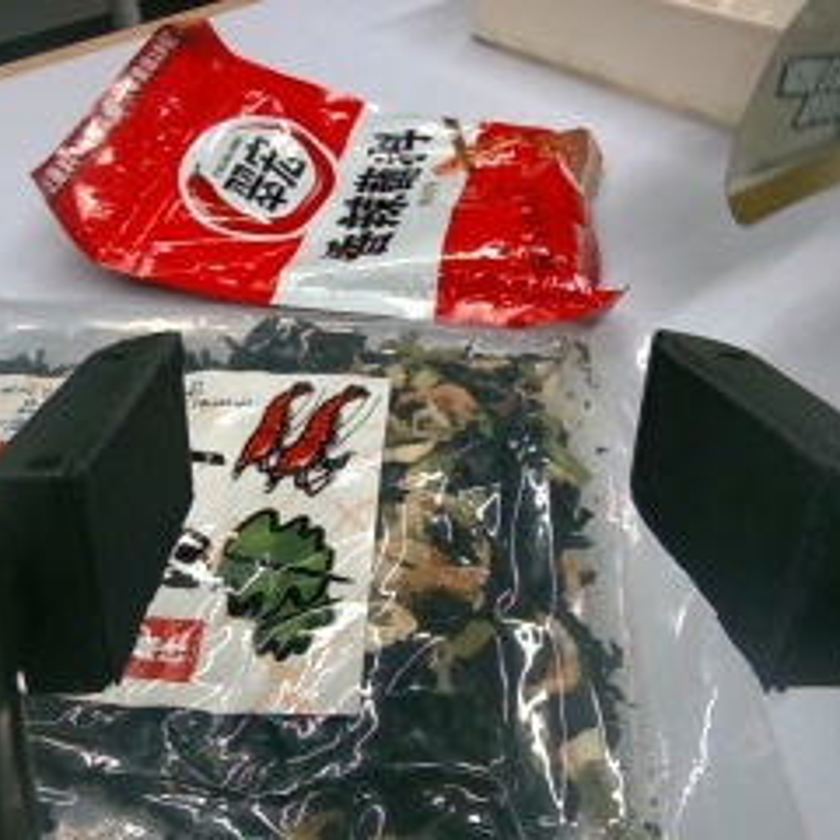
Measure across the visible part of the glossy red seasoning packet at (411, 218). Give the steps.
Physical span ≈ 20.9 cm
Edges: (83, 125), (598, 272)
Span in the image = √((598 − 83)² + (272 − 125)²) = 536 px
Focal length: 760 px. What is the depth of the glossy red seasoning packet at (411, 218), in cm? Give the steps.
Distance = focal length × physical span / span in the image = 760 × 20.9 / 536 = 29.6 cm
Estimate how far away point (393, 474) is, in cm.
18.5
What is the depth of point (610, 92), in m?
0.410
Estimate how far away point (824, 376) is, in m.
0.251
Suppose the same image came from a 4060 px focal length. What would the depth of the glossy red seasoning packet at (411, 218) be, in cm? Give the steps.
Distance = focal length × physical span / span in the image = 4060 × 20.9 / 536 = 158.3 cm
